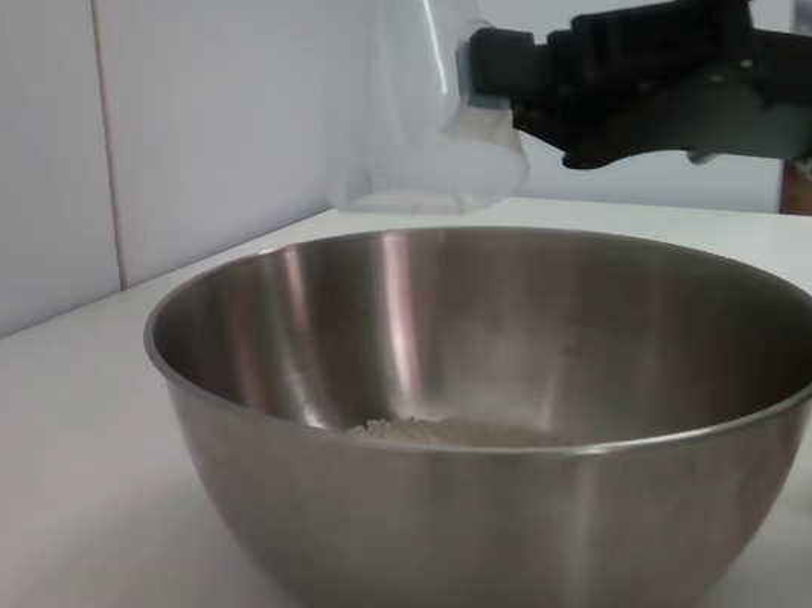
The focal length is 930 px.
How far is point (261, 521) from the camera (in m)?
0.259
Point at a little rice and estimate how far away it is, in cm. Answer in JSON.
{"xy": [459, 432], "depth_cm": 41.0}
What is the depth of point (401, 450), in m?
0.220
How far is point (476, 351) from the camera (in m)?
0.417
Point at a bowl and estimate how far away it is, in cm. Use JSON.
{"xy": [459, 488], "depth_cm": 22.1}
